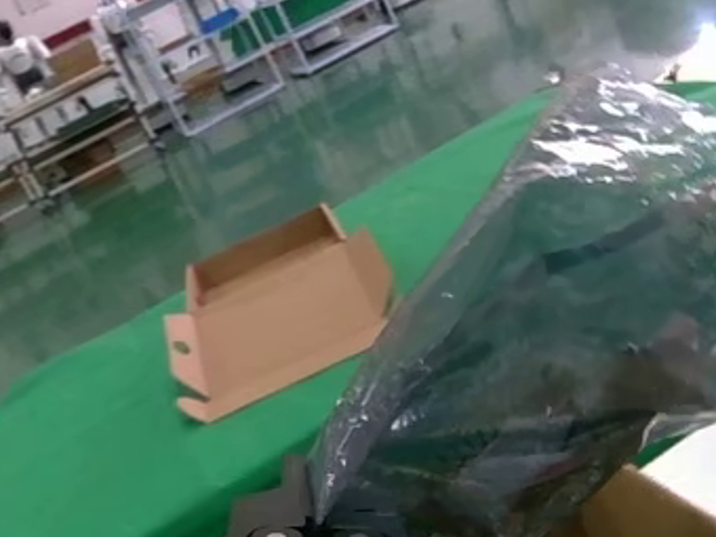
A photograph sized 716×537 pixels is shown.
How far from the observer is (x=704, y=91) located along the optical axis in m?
1.209

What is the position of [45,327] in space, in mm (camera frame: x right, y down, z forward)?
(-1574, 298, 4078)

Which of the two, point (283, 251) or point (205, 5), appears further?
point (205, 5)

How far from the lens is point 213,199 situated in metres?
4.917

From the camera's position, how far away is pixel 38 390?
124.5cm

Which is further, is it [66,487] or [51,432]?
[51,432]

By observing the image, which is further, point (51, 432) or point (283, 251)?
point (283, 251)

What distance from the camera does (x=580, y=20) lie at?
16.781 ft

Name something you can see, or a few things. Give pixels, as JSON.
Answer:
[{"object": "crinkly clear bag", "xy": [622, 312]}]

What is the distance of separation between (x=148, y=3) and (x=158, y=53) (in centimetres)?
52.5

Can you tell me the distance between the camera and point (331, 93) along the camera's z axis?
6129mm

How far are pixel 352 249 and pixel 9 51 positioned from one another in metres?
6.621

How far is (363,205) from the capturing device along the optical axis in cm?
138.4

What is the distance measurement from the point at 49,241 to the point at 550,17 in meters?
3.731

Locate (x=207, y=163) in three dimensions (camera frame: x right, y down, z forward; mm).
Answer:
(-1085, -759, 5844)

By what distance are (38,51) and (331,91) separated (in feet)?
8.683

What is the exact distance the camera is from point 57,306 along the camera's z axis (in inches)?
170.02

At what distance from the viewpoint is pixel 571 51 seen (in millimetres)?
4634
